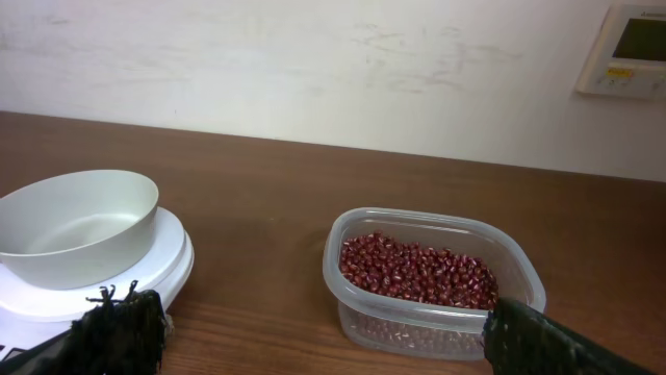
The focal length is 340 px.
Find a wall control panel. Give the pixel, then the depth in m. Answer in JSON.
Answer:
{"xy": [630, 47], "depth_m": 0.495}

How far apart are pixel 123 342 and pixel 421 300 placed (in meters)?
0.22

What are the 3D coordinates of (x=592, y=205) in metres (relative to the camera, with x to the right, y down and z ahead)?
(0.398, 0.028, 0.507)

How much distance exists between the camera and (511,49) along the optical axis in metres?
0.52

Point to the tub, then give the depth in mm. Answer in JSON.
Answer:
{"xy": [432, 276], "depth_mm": 286}

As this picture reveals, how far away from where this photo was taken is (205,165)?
1.726 feet

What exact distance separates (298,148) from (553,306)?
1.416 feet

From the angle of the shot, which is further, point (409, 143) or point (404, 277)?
point (409, 143)

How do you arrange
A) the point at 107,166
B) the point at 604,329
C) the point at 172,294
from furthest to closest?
1. the point at 107,166
2. the point at 604,329
3. the point at 172,294

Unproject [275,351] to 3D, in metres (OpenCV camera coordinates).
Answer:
(-0.043, 0.129, 0.264)

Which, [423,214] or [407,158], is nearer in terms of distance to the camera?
[423,214]

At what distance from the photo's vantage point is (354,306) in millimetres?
223

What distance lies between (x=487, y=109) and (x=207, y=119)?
498mm

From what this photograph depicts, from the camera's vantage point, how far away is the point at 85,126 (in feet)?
2.03

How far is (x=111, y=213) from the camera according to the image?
12.67 inches

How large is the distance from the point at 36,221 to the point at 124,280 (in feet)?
0.34

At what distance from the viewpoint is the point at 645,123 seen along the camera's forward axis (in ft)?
1.82

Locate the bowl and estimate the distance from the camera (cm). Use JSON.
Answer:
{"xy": [77, 225], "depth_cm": 30.9}

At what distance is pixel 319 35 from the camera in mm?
541

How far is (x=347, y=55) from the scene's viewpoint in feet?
1.81
